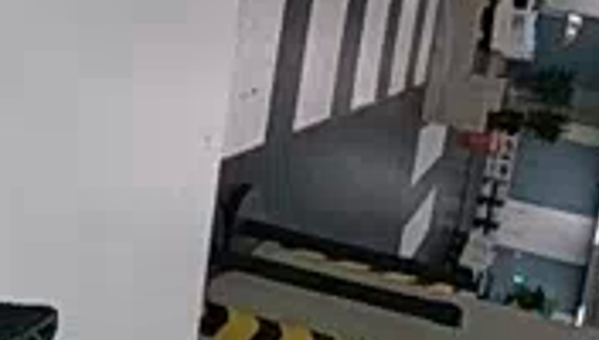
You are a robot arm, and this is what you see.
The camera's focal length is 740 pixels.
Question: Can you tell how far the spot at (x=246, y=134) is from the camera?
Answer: Roughly 8.9 feet.

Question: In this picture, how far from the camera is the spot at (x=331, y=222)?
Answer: Roughly 13.9 feet.

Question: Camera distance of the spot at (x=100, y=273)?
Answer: Roughly 1.6 feet.

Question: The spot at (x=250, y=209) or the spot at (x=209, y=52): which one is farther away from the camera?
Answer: The spot at (x=250, y=209).

